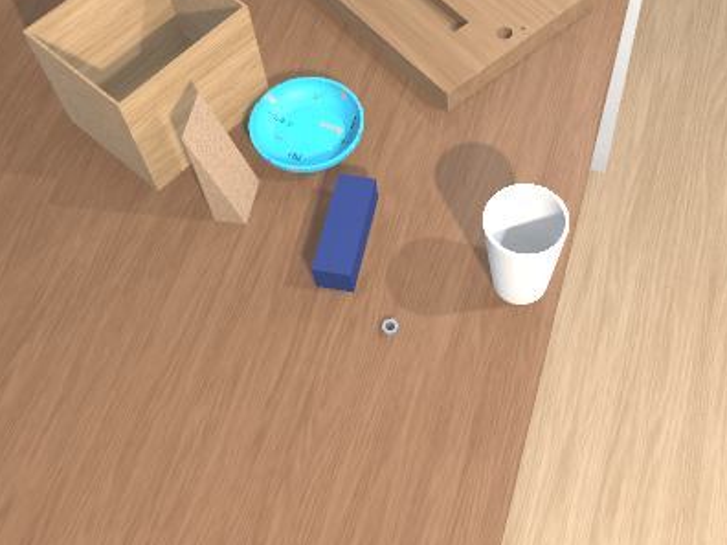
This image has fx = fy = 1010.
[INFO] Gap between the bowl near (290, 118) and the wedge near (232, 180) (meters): 0.015
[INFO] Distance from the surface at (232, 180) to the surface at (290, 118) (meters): 0.109
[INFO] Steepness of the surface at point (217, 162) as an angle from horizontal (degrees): 77
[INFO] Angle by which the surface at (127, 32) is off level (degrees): 90
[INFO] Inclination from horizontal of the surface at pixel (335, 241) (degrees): 0
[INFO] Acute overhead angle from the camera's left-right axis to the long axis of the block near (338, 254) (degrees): 77
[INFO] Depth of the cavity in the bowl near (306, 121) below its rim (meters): 0.020
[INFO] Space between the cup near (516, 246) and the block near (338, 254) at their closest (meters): 0.113
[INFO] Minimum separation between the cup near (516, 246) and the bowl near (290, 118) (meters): 0.167
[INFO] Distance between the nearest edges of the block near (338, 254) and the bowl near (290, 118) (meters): 0.017
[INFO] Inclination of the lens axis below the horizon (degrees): 61
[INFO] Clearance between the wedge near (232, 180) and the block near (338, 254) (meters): 0.077
